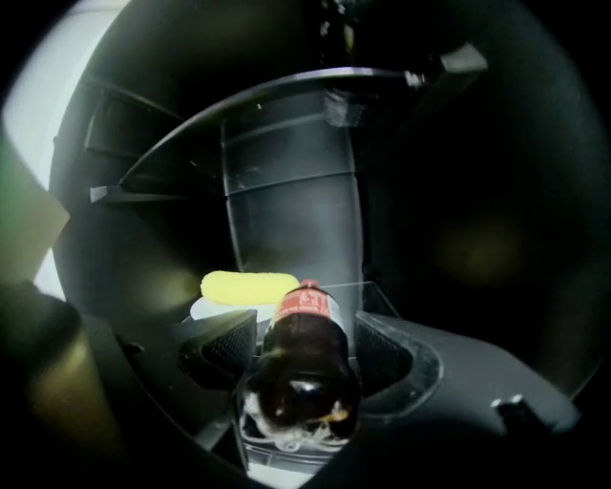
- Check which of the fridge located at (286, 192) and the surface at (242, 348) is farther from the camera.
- Probably the fridge located at (286, 192).
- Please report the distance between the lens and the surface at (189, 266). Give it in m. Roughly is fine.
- About 0.20 meters.
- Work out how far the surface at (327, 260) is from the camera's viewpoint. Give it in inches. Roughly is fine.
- The depth is 11 inches.
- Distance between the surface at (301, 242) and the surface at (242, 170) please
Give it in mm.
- That's roughly 196 millimeters.
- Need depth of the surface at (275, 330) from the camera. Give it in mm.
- Estimated at 96 millimeters.
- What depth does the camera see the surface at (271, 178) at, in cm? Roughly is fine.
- About 26 centimeters from the camera.
